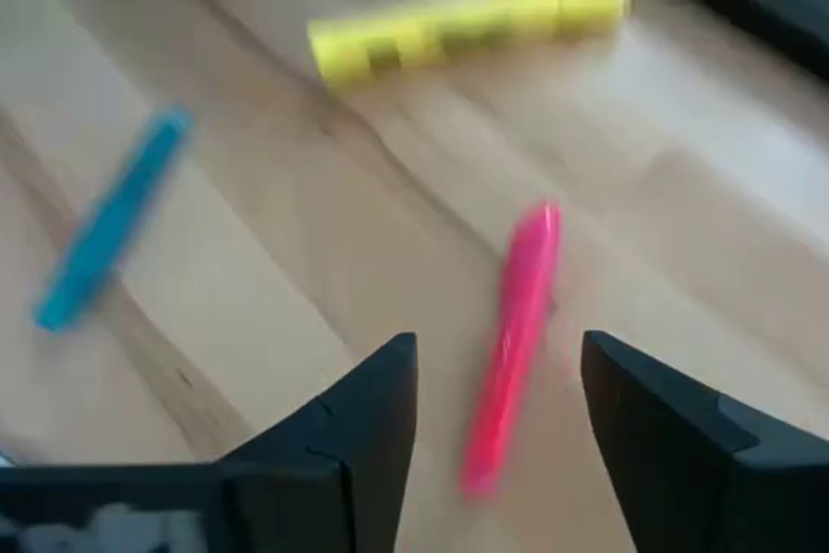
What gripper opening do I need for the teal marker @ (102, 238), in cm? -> 1.5 centimeters
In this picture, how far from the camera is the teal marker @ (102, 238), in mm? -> 169 millimeters
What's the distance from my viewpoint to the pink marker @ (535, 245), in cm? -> 15.8 centimeters
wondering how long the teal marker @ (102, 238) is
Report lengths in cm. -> 9.3 centimeters
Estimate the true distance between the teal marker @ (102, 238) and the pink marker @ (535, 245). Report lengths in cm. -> 14.6 centimeters
